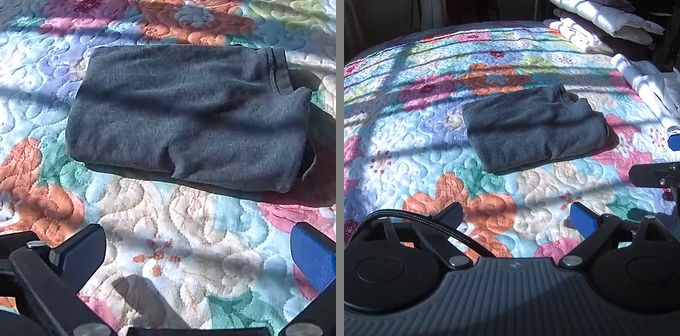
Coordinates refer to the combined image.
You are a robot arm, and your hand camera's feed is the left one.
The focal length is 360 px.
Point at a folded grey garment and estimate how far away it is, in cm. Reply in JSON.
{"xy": [191, 117], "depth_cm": 34.5}
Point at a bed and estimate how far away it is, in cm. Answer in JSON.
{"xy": [18, 84], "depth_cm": 41.1}
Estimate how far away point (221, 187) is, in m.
0.329
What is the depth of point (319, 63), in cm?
41.8
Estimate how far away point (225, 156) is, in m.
0.313
